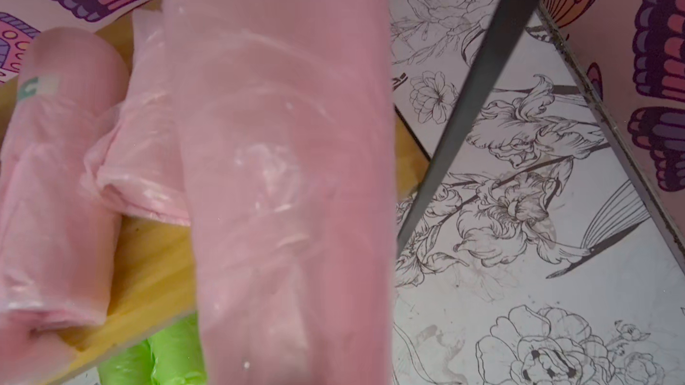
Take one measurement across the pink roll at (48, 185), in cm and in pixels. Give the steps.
True size ≈ 13.3 cm
Opposite edges: (30, 327), (70, 28)
Size in pixels = √((70 − 30)² + (327 − 28)²) = 302 px
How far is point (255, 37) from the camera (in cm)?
6.2
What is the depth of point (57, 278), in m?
0.13
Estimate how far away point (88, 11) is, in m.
0.39
